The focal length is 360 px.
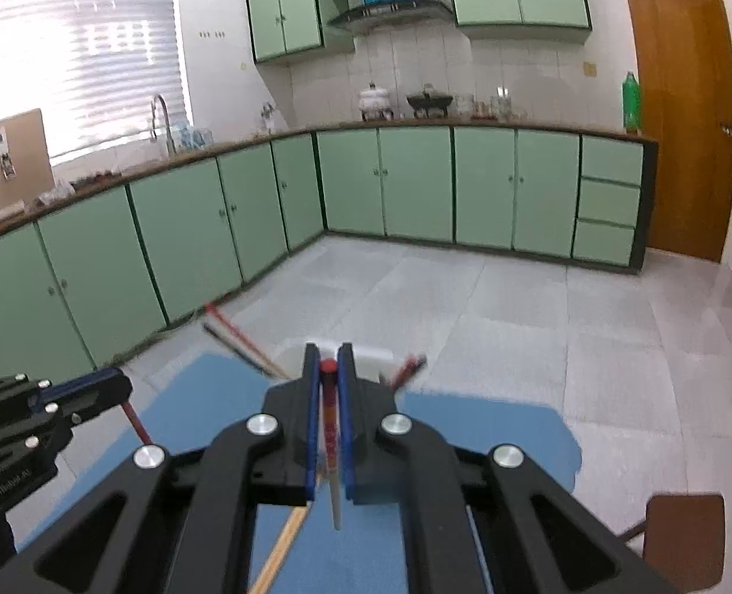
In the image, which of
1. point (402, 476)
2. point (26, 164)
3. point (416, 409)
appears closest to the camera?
point (402, 476)

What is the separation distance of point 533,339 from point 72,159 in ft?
7.767

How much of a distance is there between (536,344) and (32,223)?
197.7 cm

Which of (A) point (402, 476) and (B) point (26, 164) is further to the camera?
(B) point (26, 164)

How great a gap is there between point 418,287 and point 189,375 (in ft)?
4.580

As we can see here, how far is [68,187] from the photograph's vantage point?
40.23 inches

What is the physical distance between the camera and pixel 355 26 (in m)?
1.931

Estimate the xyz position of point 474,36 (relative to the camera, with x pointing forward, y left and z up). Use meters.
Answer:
(1.786, -0.744, 1.611)

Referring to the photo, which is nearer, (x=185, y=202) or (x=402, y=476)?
(x=402, y=476)

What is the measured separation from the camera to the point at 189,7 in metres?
1.592

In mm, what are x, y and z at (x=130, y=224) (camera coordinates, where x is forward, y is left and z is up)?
(1248, 967, 289)

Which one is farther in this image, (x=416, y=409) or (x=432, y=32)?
(x=432, y=32)

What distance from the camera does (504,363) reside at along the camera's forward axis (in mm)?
1266

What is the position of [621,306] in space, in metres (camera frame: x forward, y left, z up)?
(1.470, -1.270, -0.075)

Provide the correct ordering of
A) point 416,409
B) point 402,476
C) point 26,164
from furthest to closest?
1. point 26,164
2. point 416,409
3. point 402,476

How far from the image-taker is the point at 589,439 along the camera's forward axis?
905 mm

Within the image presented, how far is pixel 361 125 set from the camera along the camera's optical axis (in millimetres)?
2045

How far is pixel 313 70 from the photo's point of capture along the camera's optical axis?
248.9cm

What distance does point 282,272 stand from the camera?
2.079m

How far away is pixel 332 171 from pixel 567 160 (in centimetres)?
147.9

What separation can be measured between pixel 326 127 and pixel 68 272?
5.787 feet

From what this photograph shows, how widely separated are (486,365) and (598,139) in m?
1.293

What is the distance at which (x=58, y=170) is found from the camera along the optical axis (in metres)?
1.256
